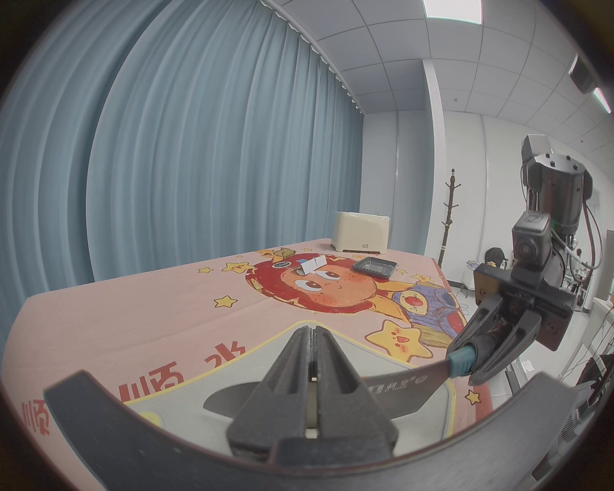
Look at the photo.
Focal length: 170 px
From the lens, pixel column 157, row 245 is about 658 mm away.
From the lens, the cream toaster located at column 361, row 232 is about 643 mm away.
From the lens, pixel column 282, row 261 is about 487 mm away.
From the lens, pixel column 422, row 329 is about 198 mm away.
From the lens, pixel column 257, row 335 is about 181 mm away.
From the lens, pixel column 176, row 142 is about 612 mm away.
